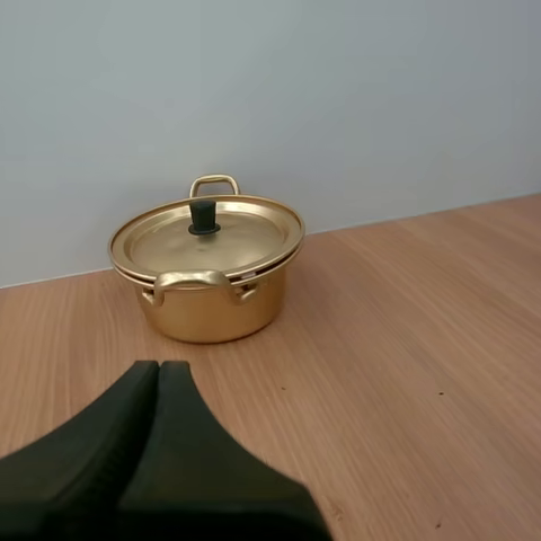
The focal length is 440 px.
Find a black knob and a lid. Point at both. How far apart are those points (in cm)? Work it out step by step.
Black knob: pixel (204, 224), depth ≈ 37.2 cm
Lid: pixel (237, 236), depth ≈ 36.8 cm
Offset across the image ≈ 2.9 cm
Depth offset = 37.2 − 36.8 = 0.4 cm
Total distance = √(offset across the image² + depth offset²) = √(2.9² + 0.4²) = 2.9 cm
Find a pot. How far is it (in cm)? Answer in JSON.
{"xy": [204, 258], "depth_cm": 34.2}
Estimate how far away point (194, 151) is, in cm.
46.0
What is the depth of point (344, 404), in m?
0.295
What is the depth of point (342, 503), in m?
0.235
